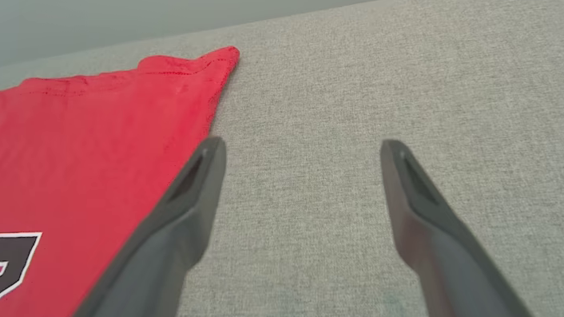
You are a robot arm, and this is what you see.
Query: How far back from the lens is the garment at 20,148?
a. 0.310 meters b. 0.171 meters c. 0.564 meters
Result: a. 0.310 meters
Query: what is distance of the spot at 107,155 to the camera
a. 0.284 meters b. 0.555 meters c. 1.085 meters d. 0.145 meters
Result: a. 0.284 meters
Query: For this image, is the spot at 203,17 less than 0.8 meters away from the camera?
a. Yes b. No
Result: a. Yes
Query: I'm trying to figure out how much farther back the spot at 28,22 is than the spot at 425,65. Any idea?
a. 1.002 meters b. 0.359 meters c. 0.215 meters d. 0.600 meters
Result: b. 0.359 meters
